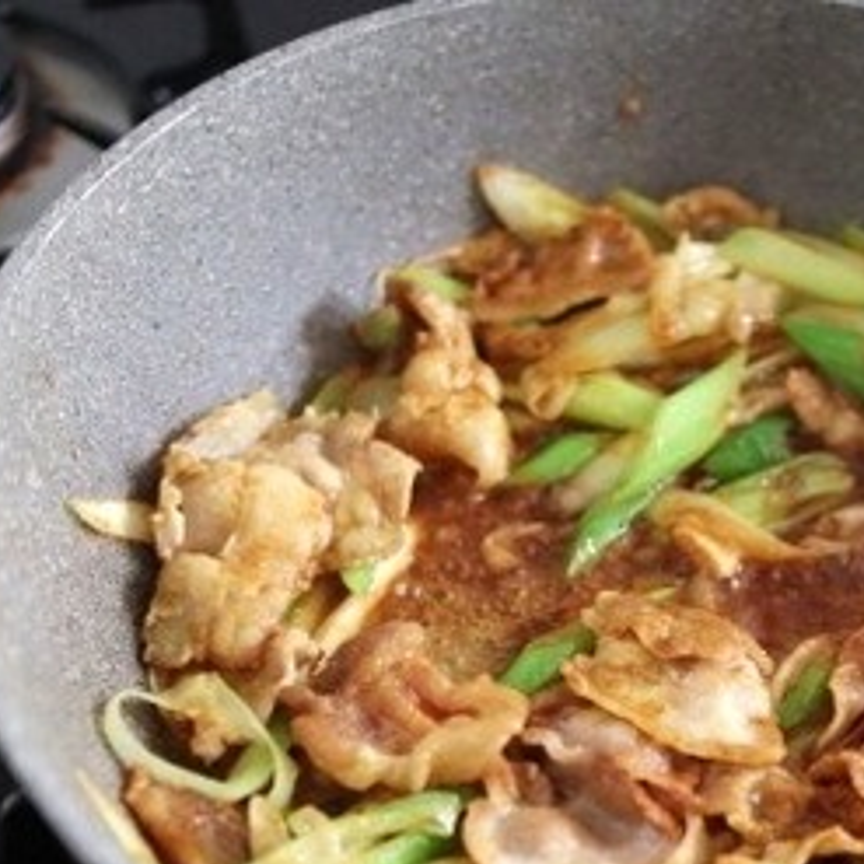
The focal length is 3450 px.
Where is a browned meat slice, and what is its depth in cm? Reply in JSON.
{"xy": [400, 715], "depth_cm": 57.6}
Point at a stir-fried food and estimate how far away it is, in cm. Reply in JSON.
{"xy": [718, 659], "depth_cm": 58.5}
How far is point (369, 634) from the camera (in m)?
0.598
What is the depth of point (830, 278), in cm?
65.2
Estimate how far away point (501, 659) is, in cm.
60.5
